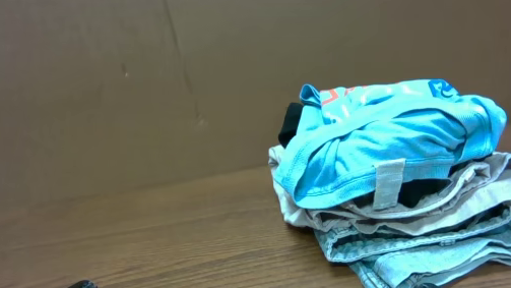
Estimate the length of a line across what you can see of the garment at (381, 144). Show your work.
Real span: about 20.1 cm
Endpoints: (285, 149), (496, 140)
Apparent span = sqrt((496 - 285)^2 + (149 - 140)^2) = 211 px
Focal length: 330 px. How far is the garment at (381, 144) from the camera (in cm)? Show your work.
Depth = focal length * real span / apparent span = 330 * 20.1 / 211 = 31.4 cm
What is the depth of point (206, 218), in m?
0.51
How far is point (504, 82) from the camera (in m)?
0.56
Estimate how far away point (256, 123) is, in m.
0.60
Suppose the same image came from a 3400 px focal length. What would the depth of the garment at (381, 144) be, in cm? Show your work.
Depth = focal length * real span / apparent span = 3400 * 20.1 / 211 = 323.9 cm
